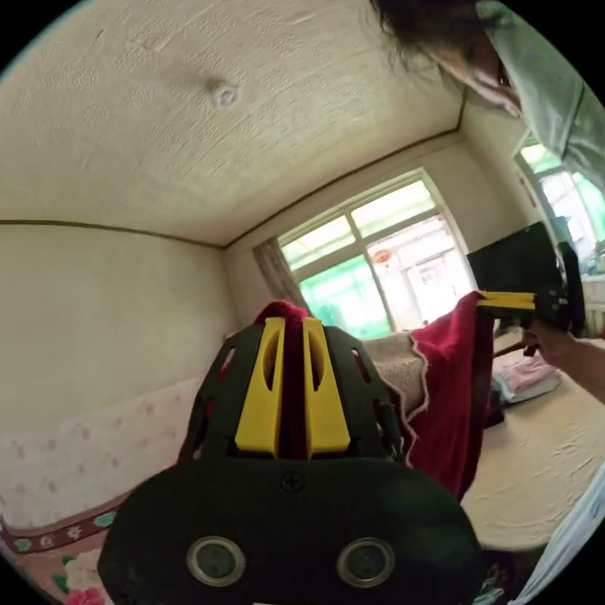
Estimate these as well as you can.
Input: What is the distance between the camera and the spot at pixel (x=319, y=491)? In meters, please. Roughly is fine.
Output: 0.04
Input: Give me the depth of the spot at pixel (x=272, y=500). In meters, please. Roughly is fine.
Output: 0.04
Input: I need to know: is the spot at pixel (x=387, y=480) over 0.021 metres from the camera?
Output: Yes
